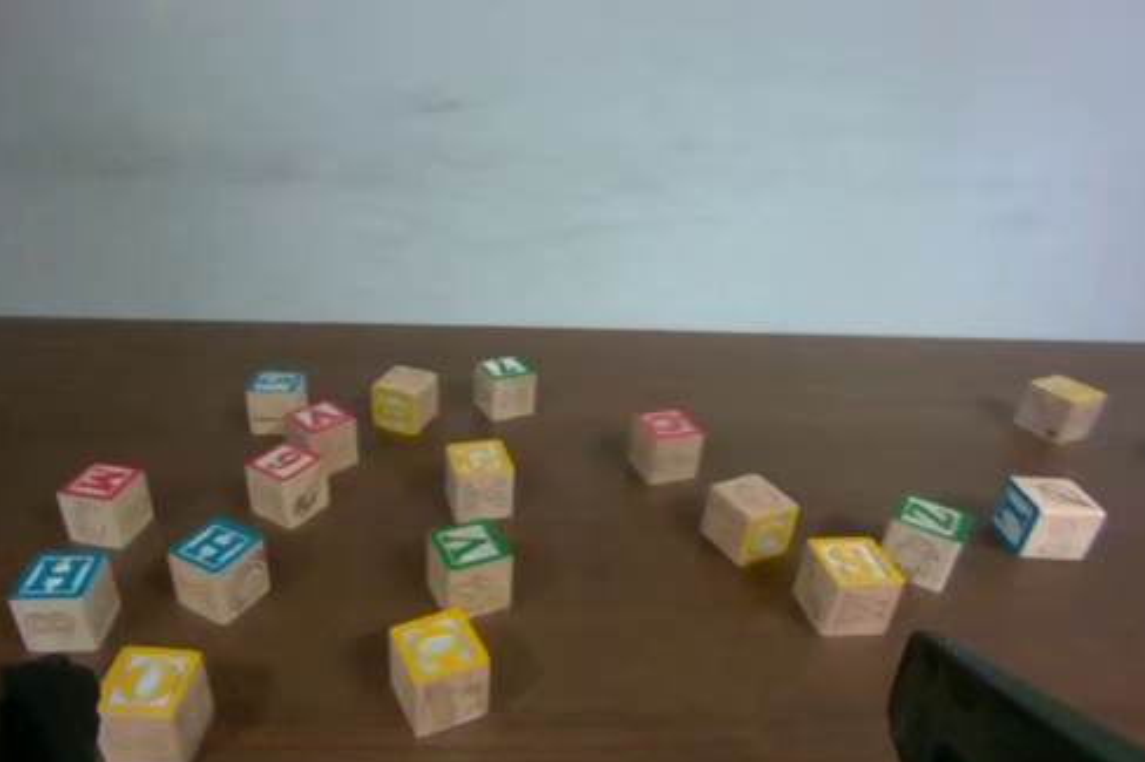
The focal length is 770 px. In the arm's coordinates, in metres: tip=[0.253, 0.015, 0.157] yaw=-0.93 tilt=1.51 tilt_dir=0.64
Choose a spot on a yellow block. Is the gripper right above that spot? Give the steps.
Yellow block: pixel (435, 641)
Spot straight below the gripper: below the picture
Gap right in the picture ~ -0.010 m
Gap up in the picture ~ 0.146 m
Picture right, in the arm's axes = (cos(yaw), sin(yaw)) = (cos(-0.93), sin(-0.93)) = (0.598, -0.802)
Picture up, in the arm's axes = (-sin(yaw), cos(yaw)) = (0.802, 0.598)
Move = gap right * picture right + gap up * picture up = -0.010 * (0.598, -0.802) + 0.146 * (0.802, 0.598) = (0.111, 0.095) m
Target = tip + move = (0.253, 0.015) + (0.111, 0.095) = (0.364, 0.110) m
Distance to move = sqrt(0.111**2 + 0.095**2) = 0.146 m
Lined up (within 0.02 m)? 0.146 >= 0.02, so no
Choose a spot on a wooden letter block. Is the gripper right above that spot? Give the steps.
Wooden letter block: pixel (848, 587)
Spot straight below the gripper: below the picture
Gap right in the picture ~ 0.163 m
Gap up in the picture ~ 0.180 m
Picture right, in the arm's axes = (cos(yaw), sin(yaw)) = (cos(-0.93), sin(-0.93)) = (0.598, -0.802)
Picture up, in the arm's axes = (-sin(yaw), cos(yaw)) = (0.802, 0.598)
Move = gap right * picture right + gap up * picture up = 0.163 * (0.598, -0.802) + 0.180 * (0.802, 0.598) = (0.242, -0.023) m
Target = tip + move = (0.253, 0.015) + (0.242, -0.023) = (0.495, -0.008) m
Distance to move = sqrt(0.242**2 + (-0.023)**2) = 0.243 m
Lined up (within 0.02 m)? 0.243 >= 0.02, so no
